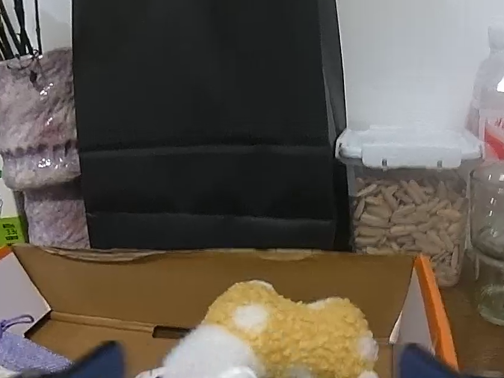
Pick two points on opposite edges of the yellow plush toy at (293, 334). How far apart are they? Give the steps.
Physical span: about 8.0 cm
Opposite edges: (230, 334), (373, 334)
Span in the image = 373 - 230 = 143 px
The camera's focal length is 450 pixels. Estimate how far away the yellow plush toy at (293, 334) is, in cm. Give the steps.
Distance = focal length * physical span / span in the image = 450 * 8.0 / 143 = 25.2 cm
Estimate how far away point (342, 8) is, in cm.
40.5
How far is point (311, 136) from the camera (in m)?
0.34
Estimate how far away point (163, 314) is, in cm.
33.3
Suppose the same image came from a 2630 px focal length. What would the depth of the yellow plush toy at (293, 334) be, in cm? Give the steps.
Distance = focal length * physical span / span in the image = 2630 * 8.0 / 143 = 147.1 cm
